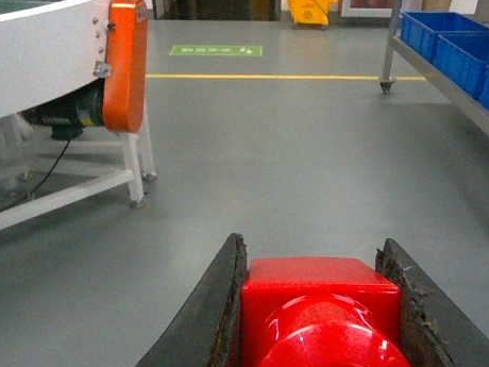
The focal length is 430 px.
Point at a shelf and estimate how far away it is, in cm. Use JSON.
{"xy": [473, 101], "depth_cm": 181.0}
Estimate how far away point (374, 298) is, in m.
0.081
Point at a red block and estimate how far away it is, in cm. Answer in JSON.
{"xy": [322, 318], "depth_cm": 7.3}
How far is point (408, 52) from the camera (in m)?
2.455
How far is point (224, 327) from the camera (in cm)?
7.3
